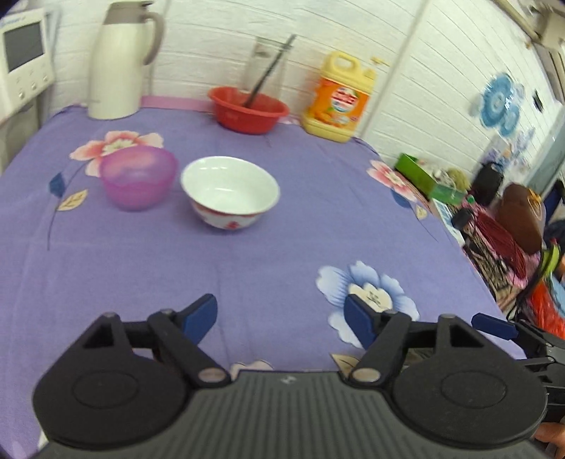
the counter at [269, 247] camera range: 0.307 m.
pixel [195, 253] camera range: 0.262 m.
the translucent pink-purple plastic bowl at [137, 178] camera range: 0.306 m.
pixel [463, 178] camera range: 0.881 m.
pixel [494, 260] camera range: 0.719 m.
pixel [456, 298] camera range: 0.357 m.
